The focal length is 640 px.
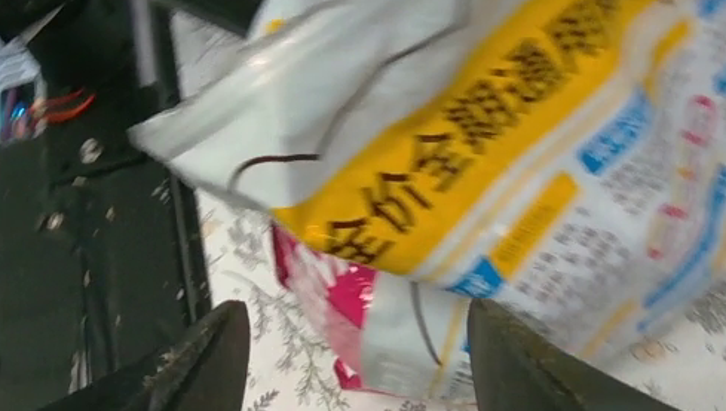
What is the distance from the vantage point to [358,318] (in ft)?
0.719

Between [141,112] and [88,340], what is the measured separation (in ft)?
0.554

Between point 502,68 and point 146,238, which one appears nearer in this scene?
point 502,68

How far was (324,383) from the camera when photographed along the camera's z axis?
350mm

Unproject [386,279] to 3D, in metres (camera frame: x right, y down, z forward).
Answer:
(0.008, 0.025, 0.210)

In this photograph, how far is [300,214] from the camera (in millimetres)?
158

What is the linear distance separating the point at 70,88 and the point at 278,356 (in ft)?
0.856

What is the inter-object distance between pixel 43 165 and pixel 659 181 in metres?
0.401

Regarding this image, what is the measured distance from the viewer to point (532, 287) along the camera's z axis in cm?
18.4

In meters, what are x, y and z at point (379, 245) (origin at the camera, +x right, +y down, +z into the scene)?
(0.004, 0.010, 0.164)

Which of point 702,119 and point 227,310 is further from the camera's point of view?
point 702,119

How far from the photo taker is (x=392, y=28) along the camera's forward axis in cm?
14.8

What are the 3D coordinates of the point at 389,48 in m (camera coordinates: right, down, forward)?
(0.006, -0.036, 0.150)

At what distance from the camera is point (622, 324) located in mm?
220

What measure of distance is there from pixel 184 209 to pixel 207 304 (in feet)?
0.232

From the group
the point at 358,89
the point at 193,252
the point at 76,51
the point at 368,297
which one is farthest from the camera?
the point at 76,51

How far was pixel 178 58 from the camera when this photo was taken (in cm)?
49.0

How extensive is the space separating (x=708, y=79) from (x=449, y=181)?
0.376 feet

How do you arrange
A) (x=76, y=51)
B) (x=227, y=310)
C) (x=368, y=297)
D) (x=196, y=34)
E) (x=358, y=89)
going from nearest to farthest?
(x=227, y=310), (x=358, y=89), (x=368, y=297), (x=76, y=51), (x=196, y=34)

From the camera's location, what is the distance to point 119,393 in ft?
0.291

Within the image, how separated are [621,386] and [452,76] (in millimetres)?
92

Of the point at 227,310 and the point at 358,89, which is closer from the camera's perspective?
the point at 227,310

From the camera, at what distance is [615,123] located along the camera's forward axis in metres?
0.187
